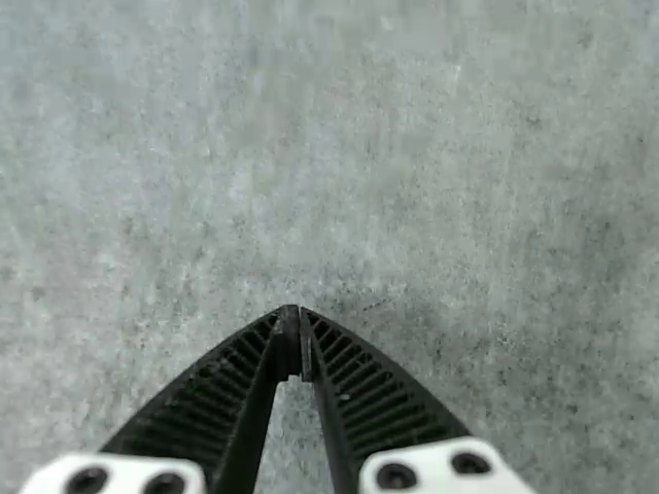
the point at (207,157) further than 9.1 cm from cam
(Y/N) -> Y
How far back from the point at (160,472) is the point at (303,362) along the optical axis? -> 5 cm
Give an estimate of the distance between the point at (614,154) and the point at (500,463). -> 11 cm
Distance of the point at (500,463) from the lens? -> 7 cm
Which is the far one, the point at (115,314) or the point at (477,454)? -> the point at (115,314)
